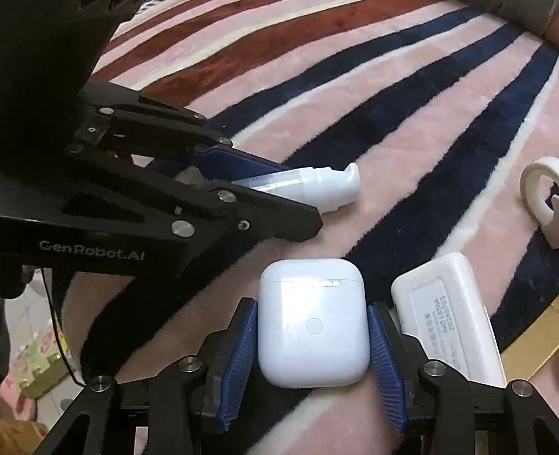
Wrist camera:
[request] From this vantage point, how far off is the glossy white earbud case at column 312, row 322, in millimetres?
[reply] 106 mm
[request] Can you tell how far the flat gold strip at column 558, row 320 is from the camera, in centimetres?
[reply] 8.6 cm
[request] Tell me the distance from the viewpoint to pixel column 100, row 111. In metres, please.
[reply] 0.114 m
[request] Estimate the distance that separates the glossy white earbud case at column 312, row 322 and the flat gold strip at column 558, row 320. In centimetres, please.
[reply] 10.9 cm
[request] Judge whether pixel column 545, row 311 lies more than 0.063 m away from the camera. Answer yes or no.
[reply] Yes
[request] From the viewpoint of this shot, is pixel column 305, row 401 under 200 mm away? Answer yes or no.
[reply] Yes
